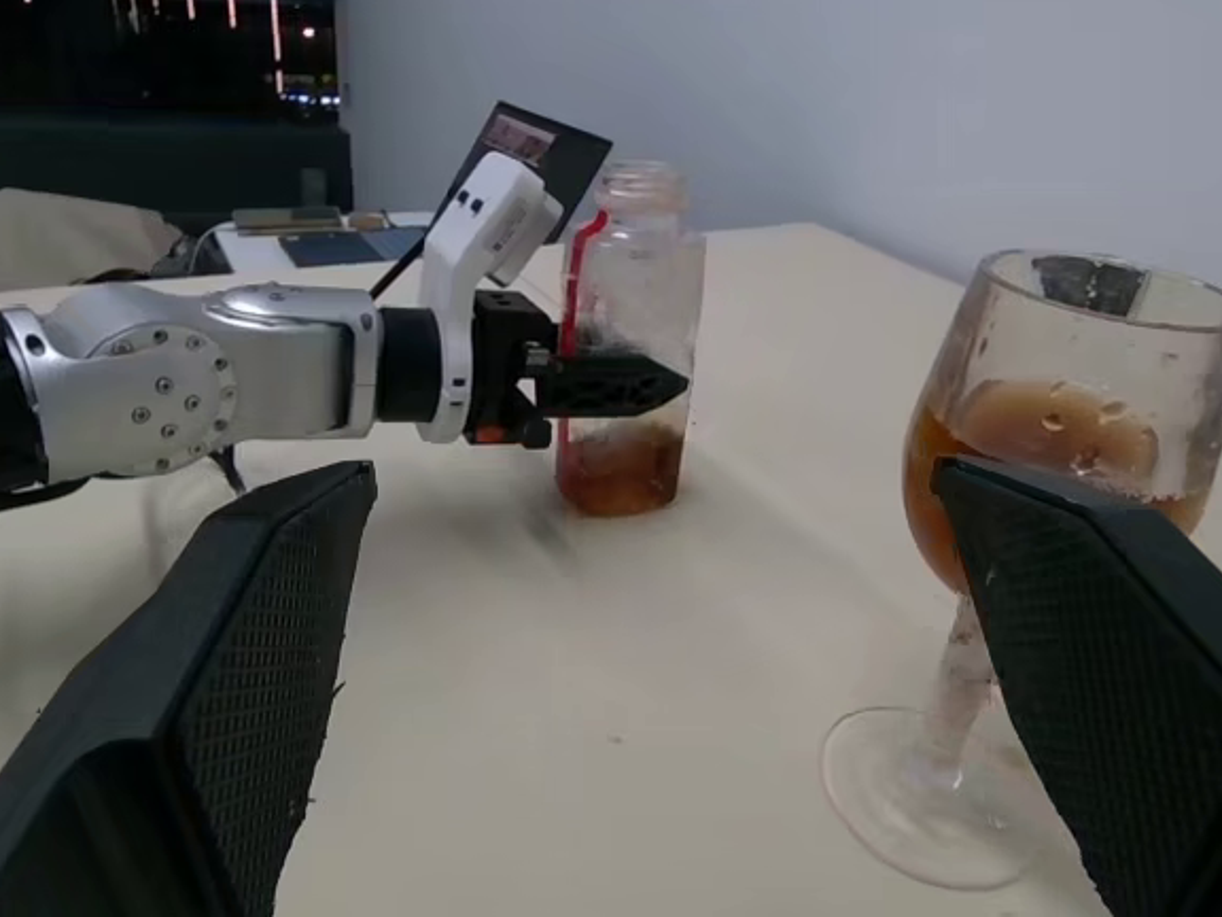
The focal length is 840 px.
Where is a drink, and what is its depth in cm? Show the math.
Position in the image: (618, 472)
Edge pixels: (561, 470), (679, 470)
Size in the image = 679 - 561 = 118 px
True size ≈ 5.6 cm
Depth = focal length * true size / size in the image = 840 * 5.6 / 118 = 39.9 cm
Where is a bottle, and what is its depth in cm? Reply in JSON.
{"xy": [633, 264], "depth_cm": 33.2}
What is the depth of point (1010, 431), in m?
0.19
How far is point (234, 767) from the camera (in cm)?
6.4
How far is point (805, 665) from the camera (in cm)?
31.1
